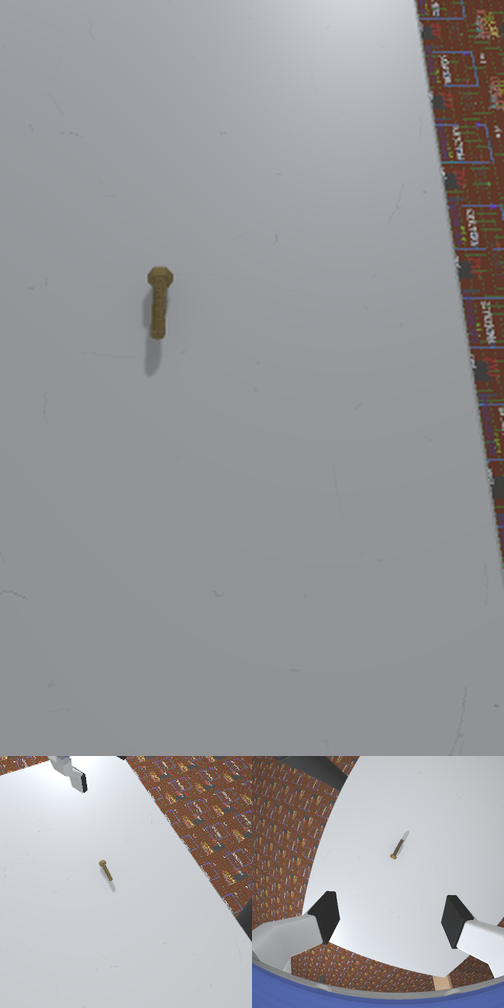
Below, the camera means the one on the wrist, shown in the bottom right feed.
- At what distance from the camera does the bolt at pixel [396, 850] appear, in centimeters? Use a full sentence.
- The bolt at pixel [396, 850] has a depth from the camera of 30.3 cm.
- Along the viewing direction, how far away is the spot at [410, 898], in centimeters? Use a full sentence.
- The distance from the camera to the spot at [410, 898] is 35.1 cm.
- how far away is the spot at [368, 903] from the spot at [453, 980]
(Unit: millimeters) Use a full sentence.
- The vector from the spot at [453, 980] to the spot at [368, 903] has a length of 2400 mm.
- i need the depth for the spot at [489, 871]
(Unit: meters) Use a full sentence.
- The camera sees the spot at [489, 871] at a depth of 0.302 m.
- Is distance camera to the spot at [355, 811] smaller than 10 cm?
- No
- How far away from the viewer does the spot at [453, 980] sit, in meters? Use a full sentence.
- The distance from the camera to the spot at [453, 980] is 1.780 m.
